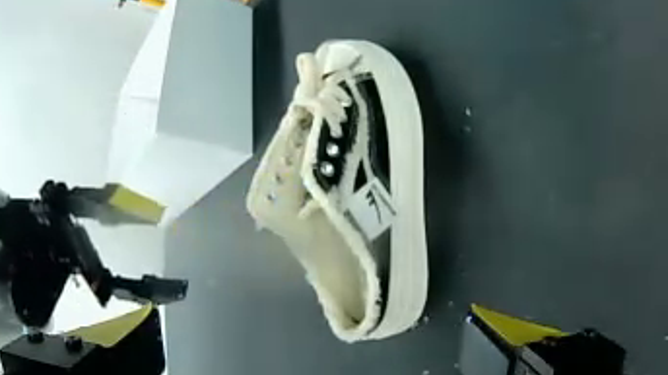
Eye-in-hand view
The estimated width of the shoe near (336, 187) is 6 in.
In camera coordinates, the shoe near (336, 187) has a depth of 11 in.
